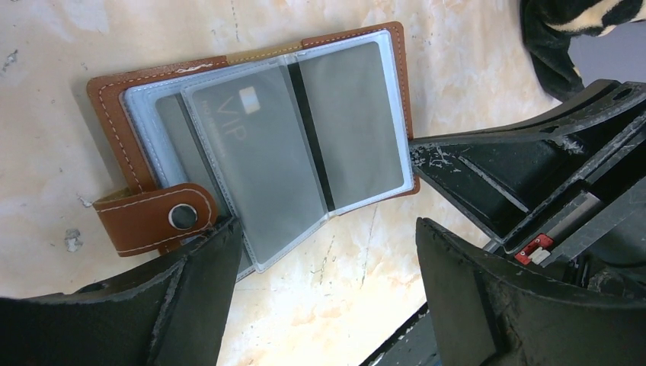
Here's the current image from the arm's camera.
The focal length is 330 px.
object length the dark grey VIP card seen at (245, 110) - 3.4 inches
